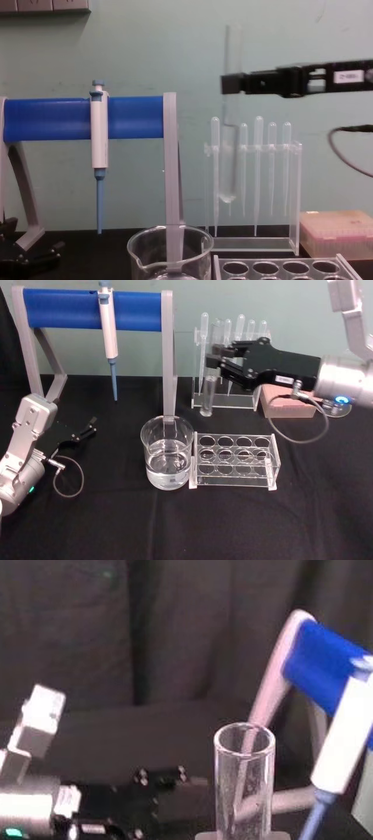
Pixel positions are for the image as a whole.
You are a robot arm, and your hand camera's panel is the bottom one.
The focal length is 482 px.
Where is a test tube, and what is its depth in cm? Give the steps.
Position in the image: (243, 795)
Opposite edges: (216, 833), (270, 833)
Apparent size = 270 − 216 = 54 px
Physical size ≈ 1.5 cm
Distance = focal length × physical size ÷ apparent size = 482 × 1.5 ÷ 54 = 13.4 cm
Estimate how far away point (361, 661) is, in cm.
38.9
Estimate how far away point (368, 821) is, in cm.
109.6
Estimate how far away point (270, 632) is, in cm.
90.9
